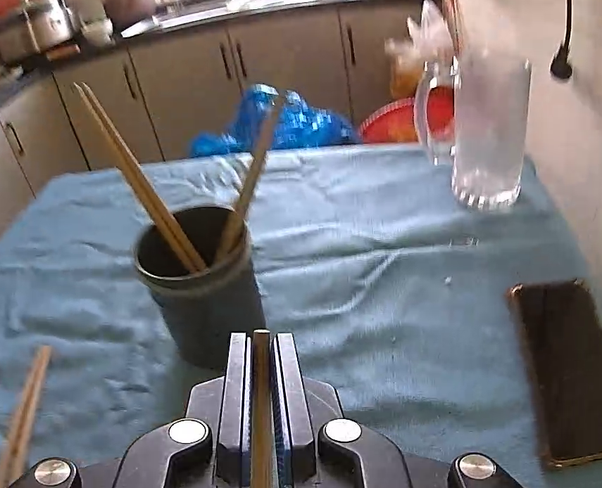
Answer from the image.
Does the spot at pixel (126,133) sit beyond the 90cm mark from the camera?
yes
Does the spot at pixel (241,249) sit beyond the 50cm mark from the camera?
no
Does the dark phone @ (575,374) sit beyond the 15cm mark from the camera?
yes
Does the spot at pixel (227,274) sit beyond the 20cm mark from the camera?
yes
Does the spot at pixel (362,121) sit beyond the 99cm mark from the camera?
yes
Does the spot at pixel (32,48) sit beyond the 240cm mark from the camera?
no
